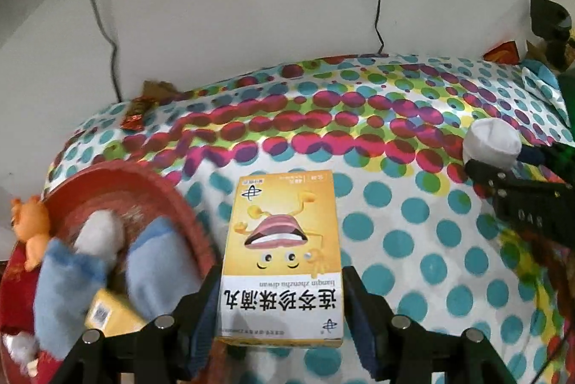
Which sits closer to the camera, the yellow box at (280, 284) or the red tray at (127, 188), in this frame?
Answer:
the yellow box
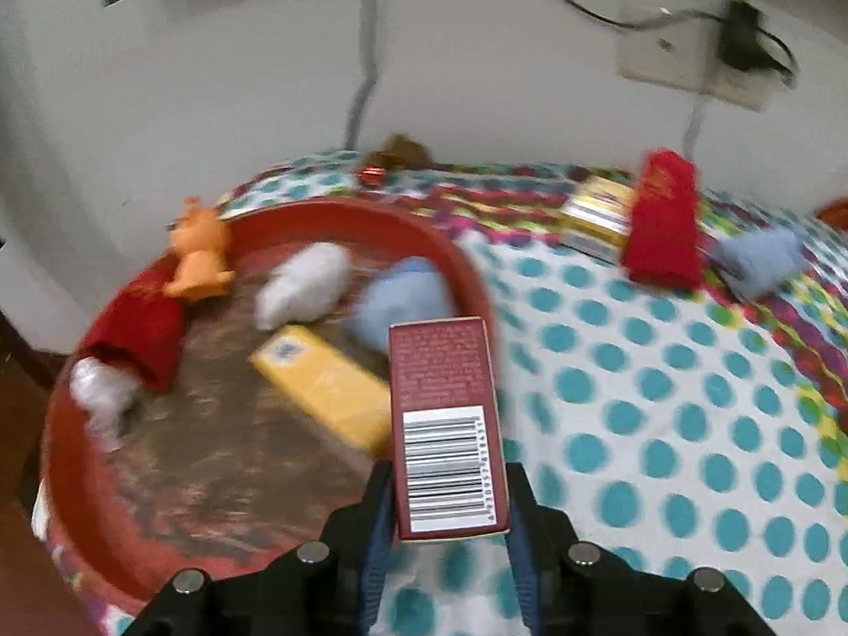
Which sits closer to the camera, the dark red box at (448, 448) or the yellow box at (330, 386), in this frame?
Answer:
the dark red box
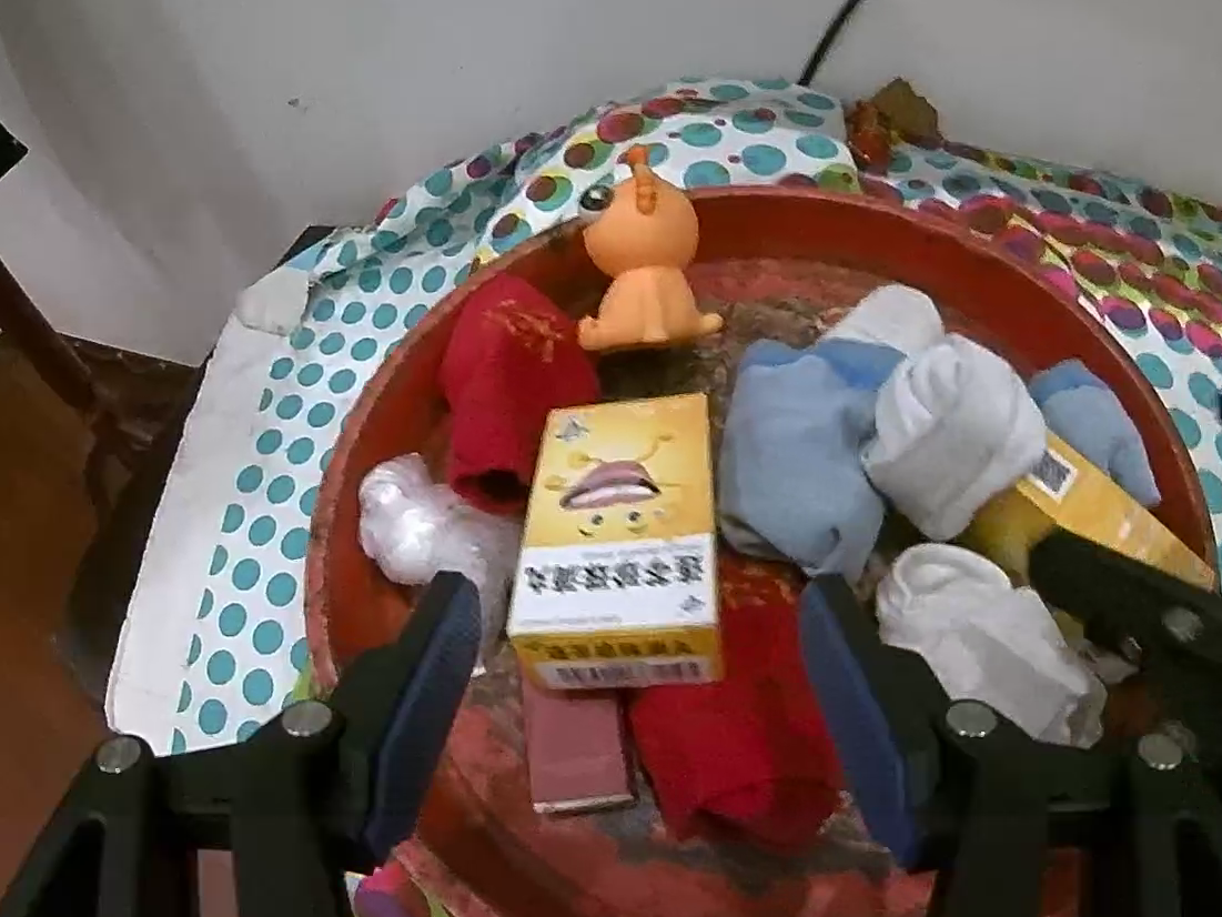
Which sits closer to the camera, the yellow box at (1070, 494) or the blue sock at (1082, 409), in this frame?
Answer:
the yellow box
